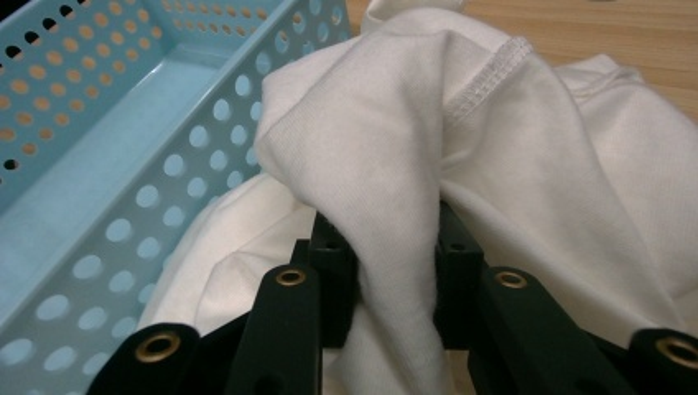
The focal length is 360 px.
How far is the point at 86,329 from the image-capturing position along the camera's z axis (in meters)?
0.127

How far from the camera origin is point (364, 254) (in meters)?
0.075

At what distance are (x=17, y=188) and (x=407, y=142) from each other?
11.97 inches

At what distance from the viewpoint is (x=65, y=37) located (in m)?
0.253

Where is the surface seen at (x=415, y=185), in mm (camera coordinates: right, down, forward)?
(15, -3, 79)

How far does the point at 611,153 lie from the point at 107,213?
0.497ft

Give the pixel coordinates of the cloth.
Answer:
[527,148]

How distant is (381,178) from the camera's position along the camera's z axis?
77mm

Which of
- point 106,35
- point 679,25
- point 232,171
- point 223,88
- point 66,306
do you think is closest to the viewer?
point 66,306

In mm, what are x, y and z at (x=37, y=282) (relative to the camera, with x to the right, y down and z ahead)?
(-95, 26, 108)

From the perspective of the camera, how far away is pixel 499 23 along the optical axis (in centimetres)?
24.1

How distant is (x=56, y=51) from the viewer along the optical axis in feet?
0.824

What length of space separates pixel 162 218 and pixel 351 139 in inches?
3.83

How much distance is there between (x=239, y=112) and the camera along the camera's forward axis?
156mm

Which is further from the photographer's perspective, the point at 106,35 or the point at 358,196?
the point at 106,35

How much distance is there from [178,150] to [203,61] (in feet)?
0.652

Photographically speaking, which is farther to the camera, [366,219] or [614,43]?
[614,43]

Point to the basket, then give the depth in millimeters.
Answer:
[99, 155], 263 millimeters

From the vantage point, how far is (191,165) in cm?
14.3
